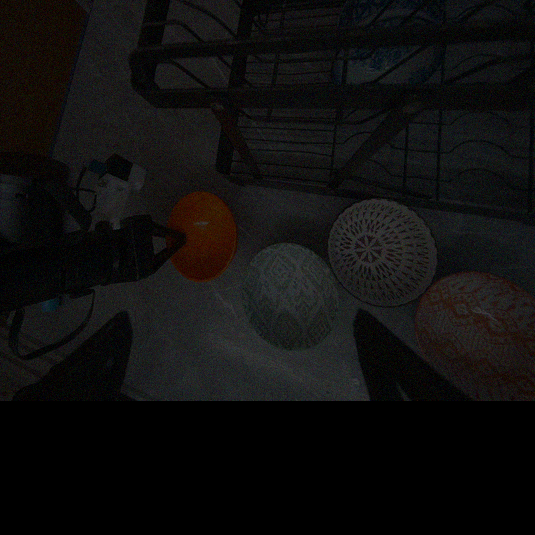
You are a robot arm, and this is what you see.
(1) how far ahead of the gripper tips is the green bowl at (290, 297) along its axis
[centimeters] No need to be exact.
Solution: about 16cm
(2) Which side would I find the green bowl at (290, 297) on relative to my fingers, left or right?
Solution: right
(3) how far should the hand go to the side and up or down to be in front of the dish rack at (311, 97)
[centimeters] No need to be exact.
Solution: right 4cm and up 8cm
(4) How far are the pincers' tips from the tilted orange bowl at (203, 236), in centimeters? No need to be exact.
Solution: about 26cm
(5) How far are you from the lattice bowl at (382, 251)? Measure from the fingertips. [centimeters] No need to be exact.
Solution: about 27cm
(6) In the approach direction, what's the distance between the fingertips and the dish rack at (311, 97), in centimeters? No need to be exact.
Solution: about 6cm
